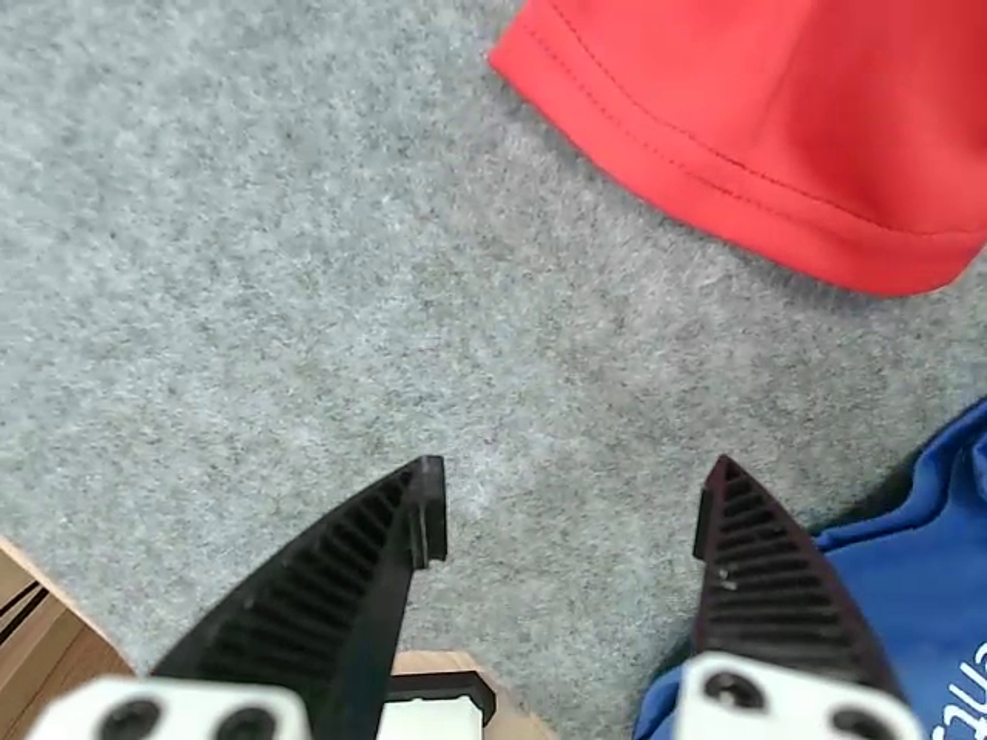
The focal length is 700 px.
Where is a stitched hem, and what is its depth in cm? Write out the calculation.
Pixel: (700, 185)
Endpoints: (495, 49), (943, 283)
Apparent size = sqrt((943 - 495)^2 + (283 - 49)^2) = 505 px
Actual size: about 13.2 cm
Distance from the camera = focal length * actual size / apparent size = 700 * 13.2 / 505 = 18.3 cm
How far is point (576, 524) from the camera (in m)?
0.215
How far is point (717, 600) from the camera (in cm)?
9.1
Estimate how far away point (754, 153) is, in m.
0.173
